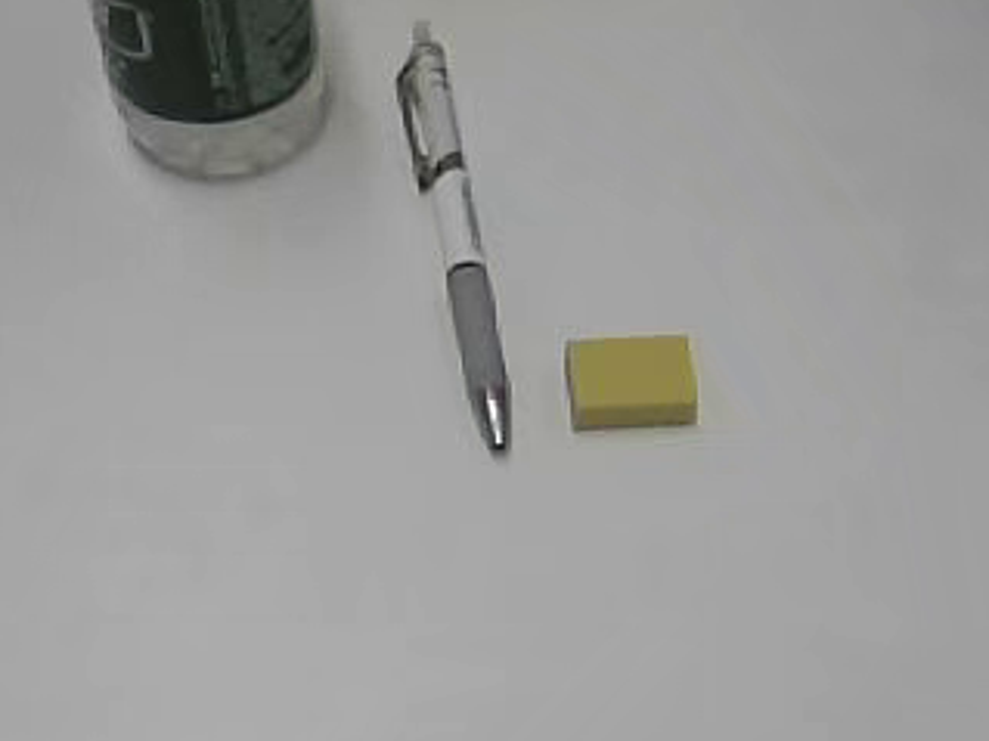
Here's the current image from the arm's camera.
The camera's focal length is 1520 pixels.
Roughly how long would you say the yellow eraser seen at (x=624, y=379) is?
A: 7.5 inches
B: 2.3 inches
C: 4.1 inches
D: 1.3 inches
D: 1.3 inches
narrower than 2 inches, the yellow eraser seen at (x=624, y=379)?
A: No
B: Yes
B: Yes
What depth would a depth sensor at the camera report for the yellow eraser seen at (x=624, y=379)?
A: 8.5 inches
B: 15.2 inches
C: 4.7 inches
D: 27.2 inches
B: 15.2 inches
